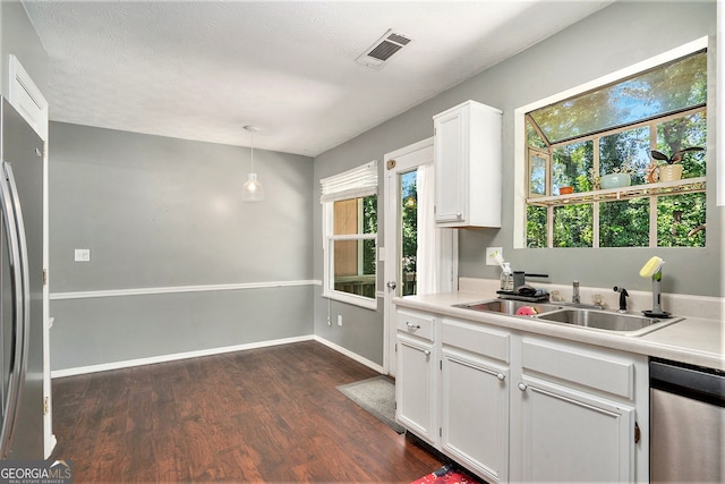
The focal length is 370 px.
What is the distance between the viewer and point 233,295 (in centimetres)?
448

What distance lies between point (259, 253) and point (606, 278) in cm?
377

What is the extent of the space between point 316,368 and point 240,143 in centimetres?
275

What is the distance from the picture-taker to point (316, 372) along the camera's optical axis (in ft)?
12.1

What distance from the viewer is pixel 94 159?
3754 millimetres

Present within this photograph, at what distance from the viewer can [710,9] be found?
158 cm

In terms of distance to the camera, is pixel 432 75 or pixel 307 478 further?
pixel 432 75

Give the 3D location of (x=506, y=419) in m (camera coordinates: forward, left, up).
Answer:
(1.71, -0.67, -0.83)

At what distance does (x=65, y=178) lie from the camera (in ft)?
11.9

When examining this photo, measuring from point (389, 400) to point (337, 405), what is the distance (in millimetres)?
420

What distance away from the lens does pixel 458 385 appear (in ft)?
6.44

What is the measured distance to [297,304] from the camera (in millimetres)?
4891

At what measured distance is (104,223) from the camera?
12.4ft

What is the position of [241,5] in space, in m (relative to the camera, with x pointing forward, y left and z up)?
(1.91, 0.63, 1.23)

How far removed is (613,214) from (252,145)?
3.80 m

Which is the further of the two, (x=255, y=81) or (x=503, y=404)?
(x=255, y=81)

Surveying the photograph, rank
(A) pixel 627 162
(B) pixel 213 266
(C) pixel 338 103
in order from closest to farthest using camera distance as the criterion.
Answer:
(A) pixel 627 162 → (C) pixel 338 103 → (B) pixel 213 266

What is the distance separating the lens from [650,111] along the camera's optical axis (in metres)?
2.01

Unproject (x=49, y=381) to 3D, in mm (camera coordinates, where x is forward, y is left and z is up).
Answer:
(2328, 1987, -884)

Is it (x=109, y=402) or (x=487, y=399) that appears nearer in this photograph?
(x=487, y=399)

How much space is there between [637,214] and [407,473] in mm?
2087

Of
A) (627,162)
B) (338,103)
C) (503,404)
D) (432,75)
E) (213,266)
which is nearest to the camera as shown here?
(503,404)

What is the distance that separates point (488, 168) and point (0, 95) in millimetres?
2339
